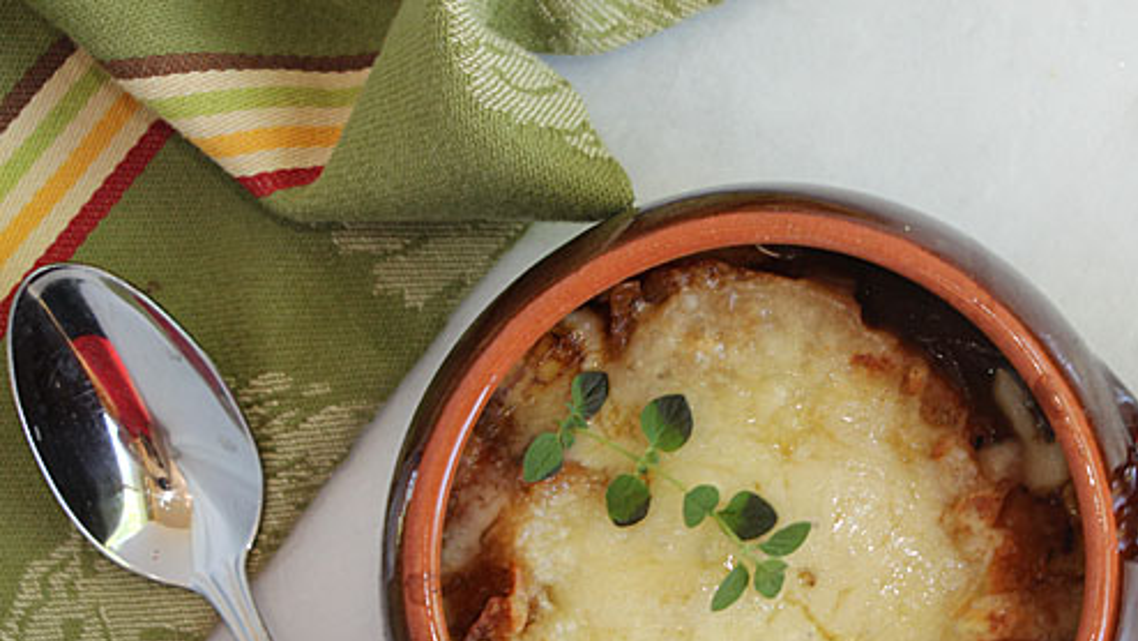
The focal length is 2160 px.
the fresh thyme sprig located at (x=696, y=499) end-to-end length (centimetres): 4.5
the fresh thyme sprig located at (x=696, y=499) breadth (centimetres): 2.1
